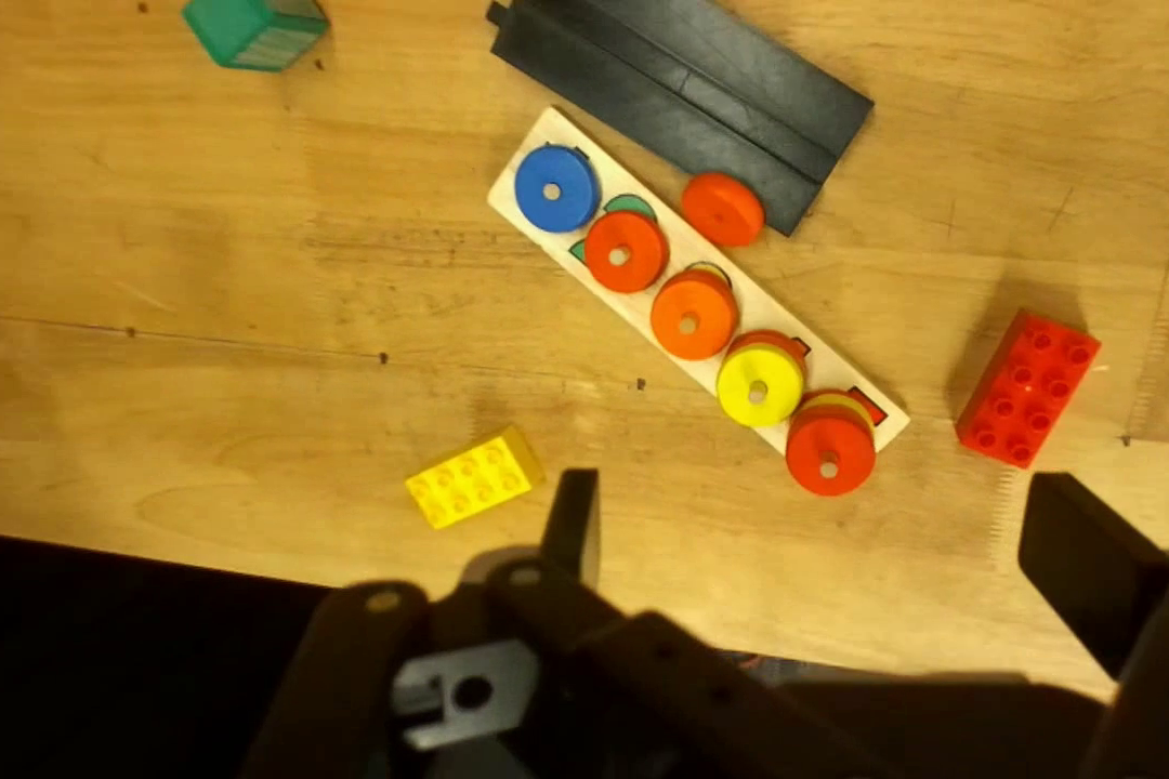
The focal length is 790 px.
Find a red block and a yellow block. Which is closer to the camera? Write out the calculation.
Red block: pixel (1045, 353), depth: about 33.2 cm
Yellow block: pixel (486, 474), depth: about 40.5 cm
Comparison: 33.2 < 40.5
Answer: red block
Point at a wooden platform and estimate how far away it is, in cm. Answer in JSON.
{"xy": [270, 315], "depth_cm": 42.1}
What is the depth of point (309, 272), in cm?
40.8
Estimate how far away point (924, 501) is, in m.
0.39
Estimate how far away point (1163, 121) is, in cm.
31.3
